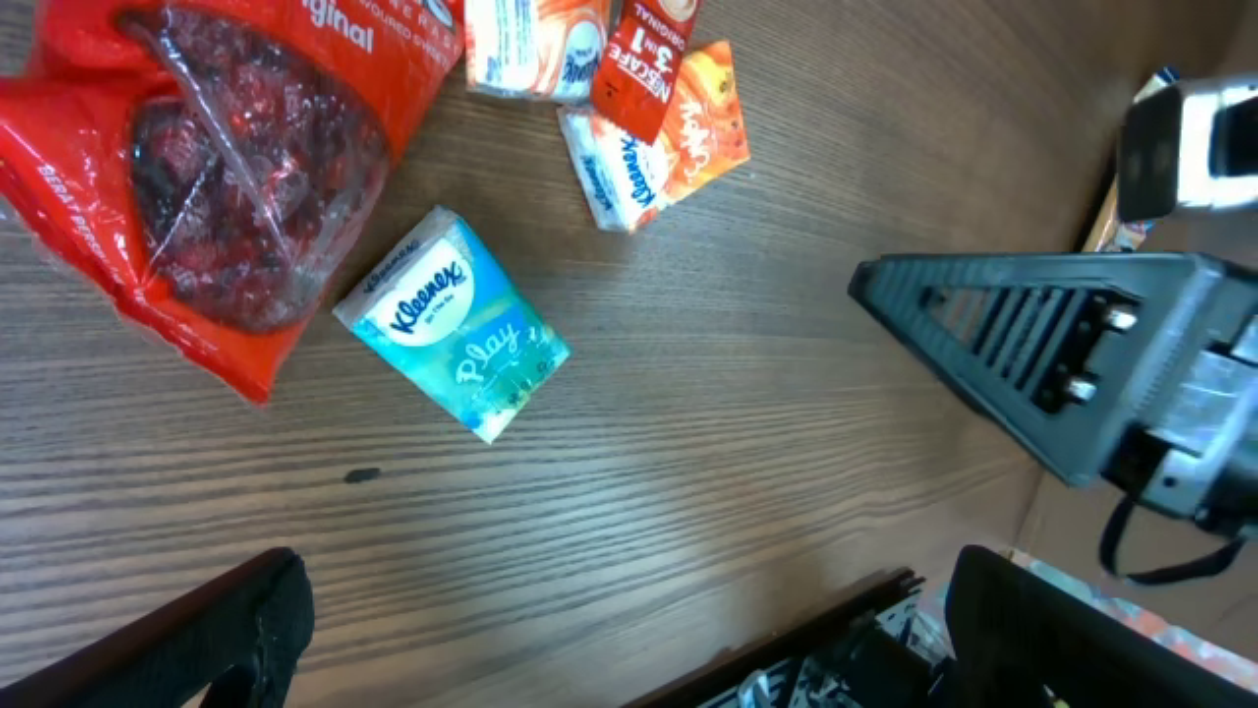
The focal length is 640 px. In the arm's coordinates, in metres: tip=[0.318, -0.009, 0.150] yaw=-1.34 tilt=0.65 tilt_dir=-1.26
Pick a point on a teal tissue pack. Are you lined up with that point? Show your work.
Teal tissue pack: pixel (457, 323)
Going straight down, the gripper lands at: (350, 316)
Offset right in the picture: about 0.032 m
Offset up in the picture: about -0.008 m
Picture right, in the arm's axes = (cos(yaw), sin(yaw)) = (cos(-1.34), sin(-1.34)) = (0.229, -0.973)
Picture up, in the arm's axes = (-sin(yaw), cos(yaw)) = (0.973, 0.229)
Move = offset right * picture right + offset up * picture up = 0.032 * (0.229, -0.973) + (-0.008) * (0.973, 0.229) = (0.000, -0.033) m
Target = tip + move = (0.318, -0.009) + (0.000, -0.033) = (0.318, -0.042) m
Length of the move = sqrt(0.000^2 + (-0.033)^2) = 0.033 m
Lined up (within 0.02 m)? 0.033 >= 0.02, so no
